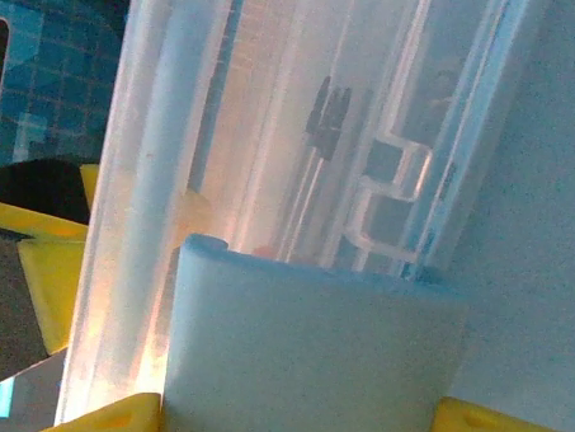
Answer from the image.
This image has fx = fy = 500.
What is the depth value of point (178, 155)? Answer: About 9.3 centimeters.
Say whether point (189, 357) is located less than 10 centimeters from the camera that shot this. Reply YES or NO. Answer: YES.
Find the depth of point (136, 57). Answer: About 8.7 centimeters.
What's the range from the camera to point (428, 84)? Answer: About 8.6 centimeters.
Work out how far point (485, 209) is from the camera's viewpoint. Answer: About 9.0 centimeters.
